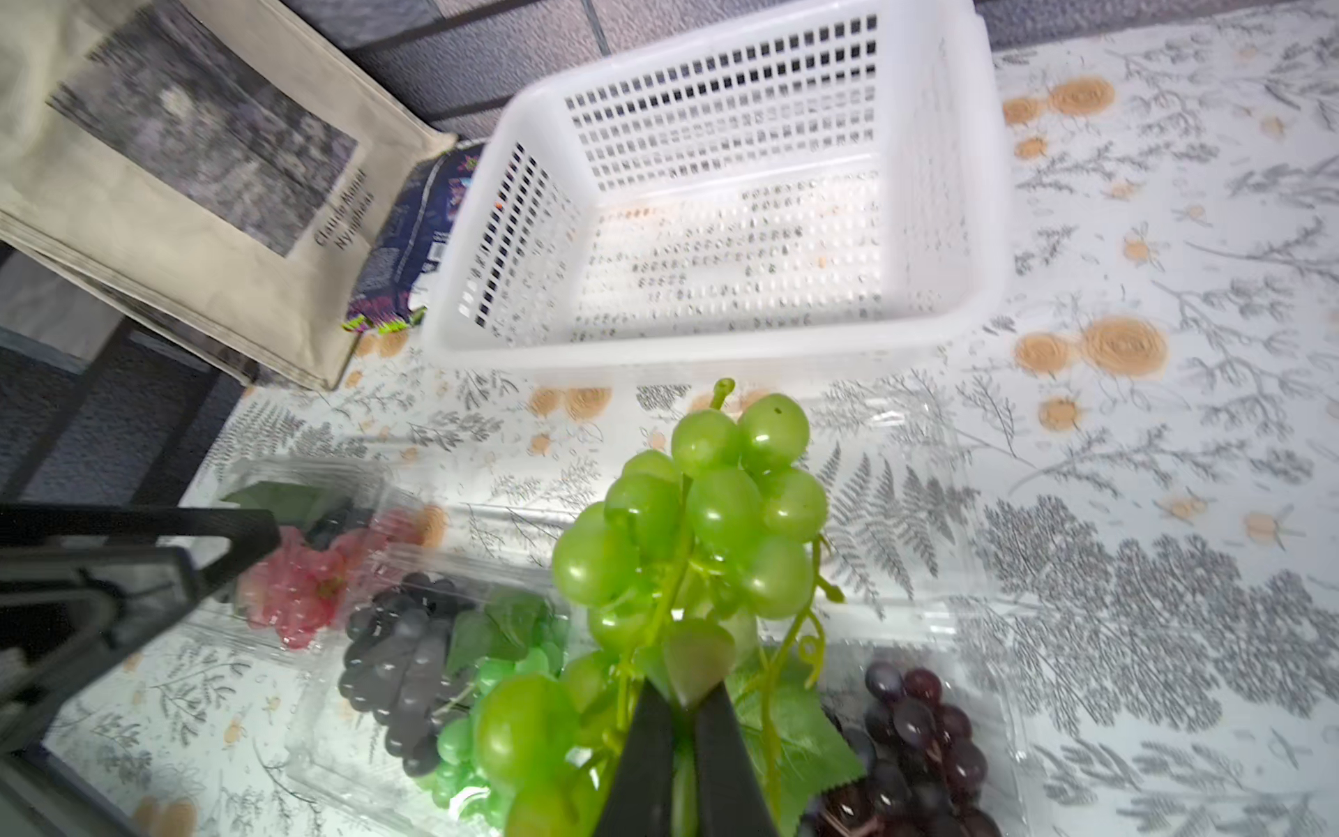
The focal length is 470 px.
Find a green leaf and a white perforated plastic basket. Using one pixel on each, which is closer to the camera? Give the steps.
Green leaf: at (820, 762), depth ~ 19.7 cm
White perforated plastic basket: at (736, 201), depth ~ 41.3 cm
Compare the depths: 19.7 < 41.3
Answer: green leaf
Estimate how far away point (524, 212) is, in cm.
39.7
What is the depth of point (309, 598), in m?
0.31
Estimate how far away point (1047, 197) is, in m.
0.33
